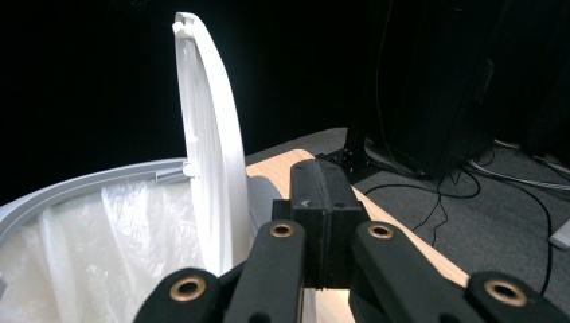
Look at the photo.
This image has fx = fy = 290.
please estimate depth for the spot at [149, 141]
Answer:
1.12 metres.
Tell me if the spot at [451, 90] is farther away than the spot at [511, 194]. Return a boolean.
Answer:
False
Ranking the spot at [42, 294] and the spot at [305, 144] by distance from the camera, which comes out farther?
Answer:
The spot at [305, 144].
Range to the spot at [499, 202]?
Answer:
1.53 metres.
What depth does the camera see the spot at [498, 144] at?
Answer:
1.96 metres.
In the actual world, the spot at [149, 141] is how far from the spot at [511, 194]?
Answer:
1.83 metres.
